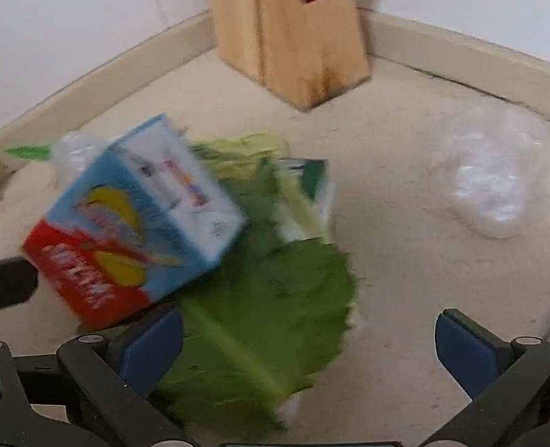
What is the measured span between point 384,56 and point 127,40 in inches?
10.28

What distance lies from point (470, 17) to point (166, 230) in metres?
0.309

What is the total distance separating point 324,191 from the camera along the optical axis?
0.238 meters

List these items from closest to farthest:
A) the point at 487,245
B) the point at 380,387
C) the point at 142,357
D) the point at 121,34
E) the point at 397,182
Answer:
the point at 142,357
the point at 380,387
the point at 487,245
the point at 397,182
the point at 121,34

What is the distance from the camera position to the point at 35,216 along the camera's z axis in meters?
0.350

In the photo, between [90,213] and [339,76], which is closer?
[90,213]

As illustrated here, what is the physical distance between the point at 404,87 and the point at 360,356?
25.1 centimetres

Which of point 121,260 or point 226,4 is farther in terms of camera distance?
point 226,4

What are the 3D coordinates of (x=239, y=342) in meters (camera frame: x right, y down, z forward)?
(-0.014, 0.045, 0.171)

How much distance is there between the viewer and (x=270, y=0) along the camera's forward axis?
1.063 ft

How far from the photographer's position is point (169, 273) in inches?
7.52

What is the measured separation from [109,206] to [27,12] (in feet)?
0.977

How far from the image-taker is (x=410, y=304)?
237 millimetres

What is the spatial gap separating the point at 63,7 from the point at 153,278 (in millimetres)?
324

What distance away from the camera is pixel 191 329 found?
184mm

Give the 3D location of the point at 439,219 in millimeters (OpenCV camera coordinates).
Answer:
(100, -2, 272)

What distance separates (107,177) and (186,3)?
14.35 inches

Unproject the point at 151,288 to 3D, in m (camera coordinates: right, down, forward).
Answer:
(-0.055, 0.029, 0.201)

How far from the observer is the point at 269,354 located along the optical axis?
0.167m

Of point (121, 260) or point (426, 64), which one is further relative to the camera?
point (426, 64)

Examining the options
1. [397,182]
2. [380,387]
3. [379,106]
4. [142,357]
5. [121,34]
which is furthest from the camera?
[121,34]

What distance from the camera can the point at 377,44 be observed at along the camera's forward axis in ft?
1.351

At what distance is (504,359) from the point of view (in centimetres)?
8.6
